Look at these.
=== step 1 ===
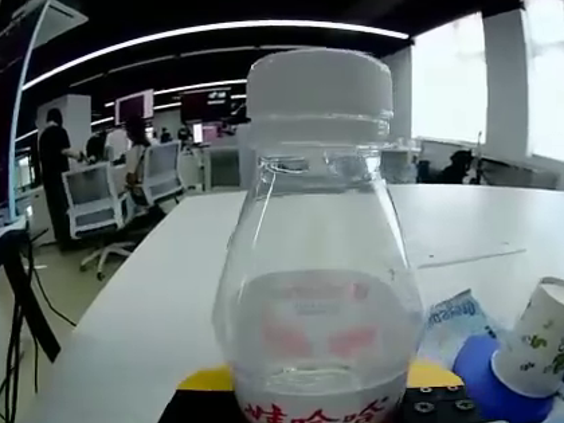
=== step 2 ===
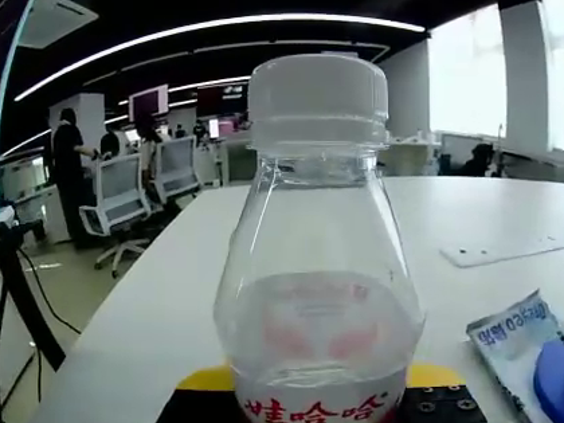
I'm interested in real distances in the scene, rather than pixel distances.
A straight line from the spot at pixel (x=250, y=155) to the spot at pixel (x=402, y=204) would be 1.289 m long.
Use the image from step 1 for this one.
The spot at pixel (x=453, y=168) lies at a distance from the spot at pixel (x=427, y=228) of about 2.184 m.
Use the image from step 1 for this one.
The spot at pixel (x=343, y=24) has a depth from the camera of 3.367 m.
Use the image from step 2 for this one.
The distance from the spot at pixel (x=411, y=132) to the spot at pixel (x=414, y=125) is 0.144 m.
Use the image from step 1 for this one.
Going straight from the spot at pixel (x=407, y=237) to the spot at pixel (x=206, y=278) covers 0.352 m.
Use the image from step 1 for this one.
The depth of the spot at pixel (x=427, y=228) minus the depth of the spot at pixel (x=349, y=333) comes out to 0.454 m.
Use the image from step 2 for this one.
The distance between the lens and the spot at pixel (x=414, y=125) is 4.392 m.
